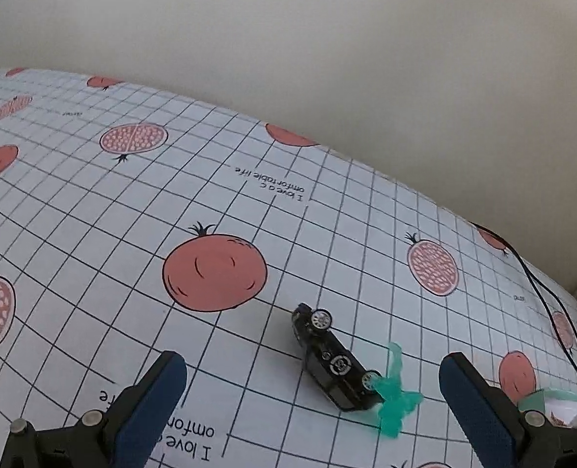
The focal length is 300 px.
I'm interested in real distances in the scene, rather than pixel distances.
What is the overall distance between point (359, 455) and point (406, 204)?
0.234m

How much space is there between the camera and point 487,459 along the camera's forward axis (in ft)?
0.170

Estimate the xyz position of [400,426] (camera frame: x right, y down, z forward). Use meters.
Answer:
(0.060, 0.103, 0.131)

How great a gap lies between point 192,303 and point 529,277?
1.167 ft

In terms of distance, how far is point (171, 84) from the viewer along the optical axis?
0.313 metres

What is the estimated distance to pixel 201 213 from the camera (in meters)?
0.206

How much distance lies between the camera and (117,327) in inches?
5.40

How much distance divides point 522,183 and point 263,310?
0.363m

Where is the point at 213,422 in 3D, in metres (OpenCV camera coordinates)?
(-0.038, 0.089, 0.121)

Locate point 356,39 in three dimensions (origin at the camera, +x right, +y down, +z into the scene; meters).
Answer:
(0.063, -0.198, 0.251)

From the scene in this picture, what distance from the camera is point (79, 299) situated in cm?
13.9

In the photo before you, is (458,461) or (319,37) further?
(319,37)

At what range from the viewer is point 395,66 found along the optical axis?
26.2cm

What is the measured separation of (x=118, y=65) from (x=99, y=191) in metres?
0.223

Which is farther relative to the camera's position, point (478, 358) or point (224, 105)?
point (224, 105)

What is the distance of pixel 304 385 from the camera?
0.481ft

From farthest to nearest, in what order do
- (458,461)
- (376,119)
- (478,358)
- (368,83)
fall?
(376,119) > (368,83) > (478,358) > (458,461)

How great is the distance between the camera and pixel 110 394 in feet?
0.373

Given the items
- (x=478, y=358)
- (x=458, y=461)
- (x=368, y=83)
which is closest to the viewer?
(x=458, y=461)

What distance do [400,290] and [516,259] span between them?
22.7 centimetres

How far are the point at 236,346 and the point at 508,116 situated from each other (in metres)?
0.355

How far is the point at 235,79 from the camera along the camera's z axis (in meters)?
0.300

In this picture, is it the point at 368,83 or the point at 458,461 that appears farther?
the point at 368,83
